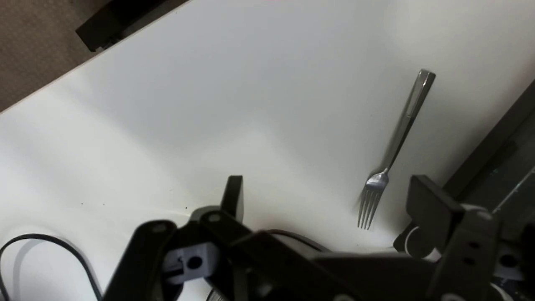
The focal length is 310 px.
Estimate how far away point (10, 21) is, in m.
1.072
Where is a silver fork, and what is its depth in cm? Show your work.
Position in the image: (378, 180)
Edge pixels: (358, 226), (426, 70)
Size in the image = √((426 - 358)² + (226 - 70)²) = 170 px
Real size ≈ 21.3 cm
Depth = focal length · real size / size in the image = 310 · 21.3 / 170 = 38.8 cm
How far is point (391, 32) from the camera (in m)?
0.347
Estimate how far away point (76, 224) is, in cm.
40.6
